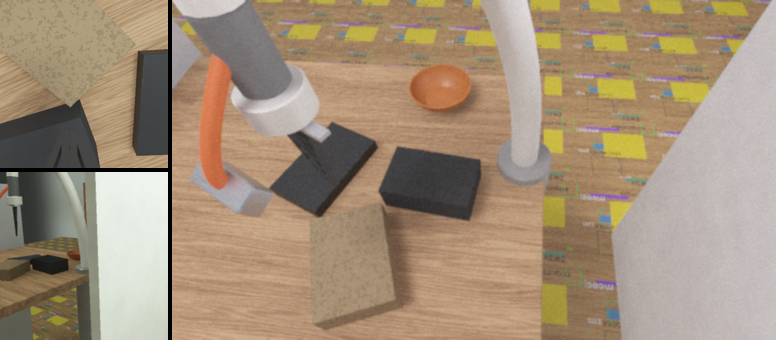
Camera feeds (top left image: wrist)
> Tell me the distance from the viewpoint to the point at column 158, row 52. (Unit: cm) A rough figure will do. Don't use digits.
Twenty-two centimetres.
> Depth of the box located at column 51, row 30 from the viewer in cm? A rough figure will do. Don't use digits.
Eighteen centimetres.
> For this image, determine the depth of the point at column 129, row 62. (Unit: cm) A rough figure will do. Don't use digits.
Twenty-four centimetres.
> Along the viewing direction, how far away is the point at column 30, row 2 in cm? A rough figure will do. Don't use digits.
Seventeen centimetres.
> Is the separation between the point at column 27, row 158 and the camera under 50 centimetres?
Yep.
